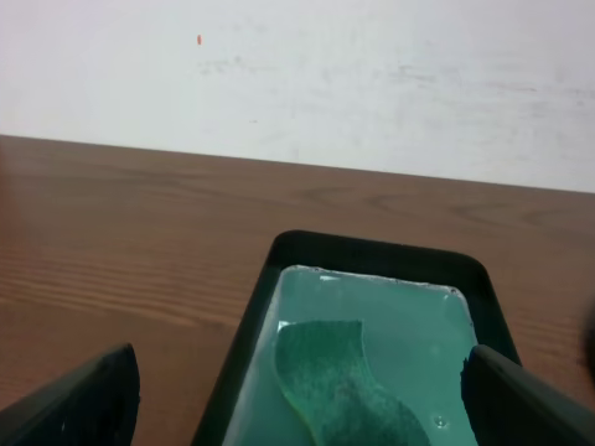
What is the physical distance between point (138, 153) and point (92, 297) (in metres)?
0.337

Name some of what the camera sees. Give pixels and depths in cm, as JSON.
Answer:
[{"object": "sponge", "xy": [335, 384], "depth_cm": 27.9}, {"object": "white wall", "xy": [335, 86], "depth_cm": 54.2}]

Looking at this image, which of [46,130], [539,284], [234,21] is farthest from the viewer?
[46,130]

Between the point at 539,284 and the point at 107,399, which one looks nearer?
the point at 107,399

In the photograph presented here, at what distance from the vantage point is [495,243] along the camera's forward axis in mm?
457

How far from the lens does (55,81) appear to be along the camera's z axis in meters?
0.591

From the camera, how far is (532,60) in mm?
504

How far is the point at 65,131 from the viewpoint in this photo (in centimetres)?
63.3

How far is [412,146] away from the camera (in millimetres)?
578

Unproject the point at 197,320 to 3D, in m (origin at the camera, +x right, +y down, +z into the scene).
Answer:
(-0.082, 0.080, 0.332)

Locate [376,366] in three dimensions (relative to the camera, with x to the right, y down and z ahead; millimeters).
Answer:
(58, 105, 294)

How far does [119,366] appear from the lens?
8.6 centimetres

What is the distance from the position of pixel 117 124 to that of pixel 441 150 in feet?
1.596

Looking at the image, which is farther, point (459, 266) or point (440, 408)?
point (459, 266)

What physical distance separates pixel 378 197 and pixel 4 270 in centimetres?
42.3

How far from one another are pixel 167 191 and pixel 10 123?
1.081 ft

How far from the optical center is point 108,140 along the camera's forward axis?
24.82 inches

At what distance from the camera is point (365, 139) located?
0.578m
